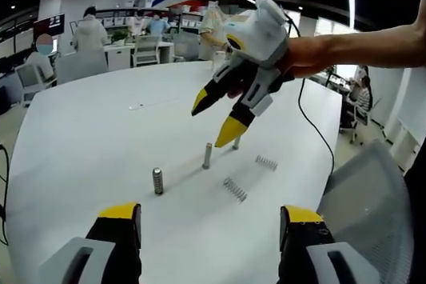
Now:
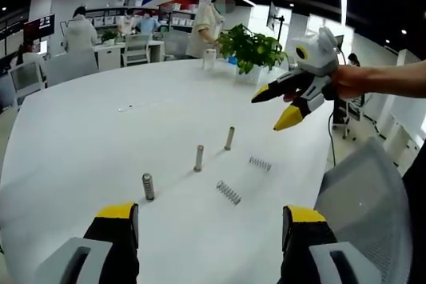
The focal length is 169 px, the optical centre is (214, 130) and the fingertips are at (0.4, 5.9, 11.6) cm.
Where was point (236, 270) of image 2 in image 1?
[237, 269]
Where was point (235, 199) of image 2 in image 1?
[241, 196]
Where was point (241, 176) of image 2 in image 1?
[248, 174]
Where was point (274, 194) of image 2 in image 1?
[279, 192]
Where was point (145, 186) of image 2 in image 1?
[154, 180]
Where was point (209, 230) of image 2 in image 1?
[214, 226]
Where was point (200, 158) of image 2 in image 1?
[208, 155]
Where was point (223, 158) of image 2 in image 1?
[230, 156]
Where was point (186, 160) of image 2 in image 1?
[194, 157]
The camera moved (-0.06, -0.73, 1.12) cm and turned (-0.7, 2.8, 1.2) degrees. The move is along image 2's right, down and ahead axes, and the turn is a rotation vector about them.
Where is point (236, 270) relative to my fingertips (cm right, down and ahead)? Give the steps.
Same point in image 1: (237, 269)
Lens distortion: too large to triangulate
Depth ≈ 17.3 cm
Right of the camera ≈ 3.0 cm
Down from the camera ≈ 19.5 cm
From the fingertips = (right, down, depth) − fingertips = (3.0, 19.5, 17.3) − (0.4, 5.9, 11.6) = (2.6, 13.6, 5.7) cm
Would closing now pinch that exact spot? no
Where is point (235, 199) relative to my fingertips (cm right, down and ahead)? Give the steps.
Same point in image 1: (241, 196)
Lens distortion: small
Without the rotation = (241, 196) rotated by (0.7, -2.8, -1.2) degrees = (234, 193)
Disparity in y = 193 − 199 = -6 px, too small to triangulate
Depth ≈ 28.5 cm
Right of the camera ≈ 3.8 cm
Down from the camera ≈ 12.4 cm
From the fingertips = (right, down, depth) − fingertips = (3.8, 12.4, 28.5) − (0.4, 5.9, 11.6) = (3.4, 6.5, 16.9) cm
Would closing now pinch that exact spot? no
